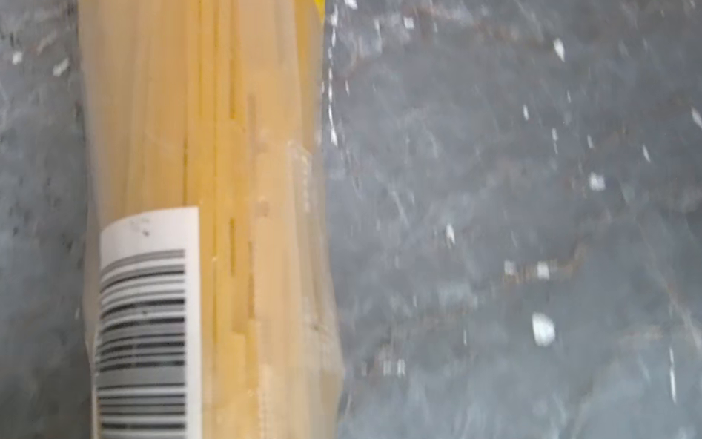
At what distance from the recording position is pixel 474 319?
0.532 feet

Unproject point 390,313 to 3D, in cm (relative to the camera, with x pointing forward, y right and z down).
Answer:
(14.9, 1.0, 2.5)

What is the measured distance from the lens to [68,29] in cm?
12.8

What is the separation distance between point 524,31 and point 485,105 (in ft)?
0.129

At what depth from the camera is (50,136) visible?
0.117 m

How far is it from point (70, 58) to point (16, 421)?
0.298 feet

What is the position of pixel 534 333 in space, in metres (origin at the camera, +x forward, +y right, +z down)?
(0.171, 0.052, 0.033)

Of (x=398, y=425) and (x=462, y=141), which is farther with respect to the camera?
(x=462, y=141)

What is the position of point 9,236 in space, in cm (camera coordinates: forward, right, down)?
(10.5, -8.3, 0.3)

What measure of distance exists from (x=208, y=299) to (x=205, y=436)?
1.7cm

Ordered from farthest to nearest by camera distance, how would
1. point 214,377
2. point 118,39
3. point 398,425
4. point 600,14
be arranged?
point 600,14
point 398,425
point 118,39
point 214,377

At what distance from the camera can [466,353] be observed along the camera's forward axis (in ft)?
0.516

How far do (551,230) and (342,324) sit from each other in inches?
3.25

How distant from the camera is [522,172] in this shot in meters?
0.190

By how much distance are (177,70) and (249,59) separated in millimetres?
13

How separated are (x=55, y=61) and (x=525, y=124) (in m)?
0.156

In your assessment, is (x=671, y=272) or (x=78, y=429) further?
(x=671, y=272)

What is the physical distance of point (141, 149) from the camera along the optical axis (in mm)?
76

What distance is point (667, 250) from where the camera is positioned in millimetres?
208

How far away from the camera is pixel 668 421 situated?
0.184 metres

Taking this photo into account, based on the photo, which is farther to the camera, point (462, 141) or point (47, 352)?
point (462, 141)

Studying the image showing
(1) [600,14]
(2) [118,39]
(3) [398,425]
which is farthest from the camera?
(1) [600,14]

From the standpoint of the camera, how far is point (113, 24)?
88mm
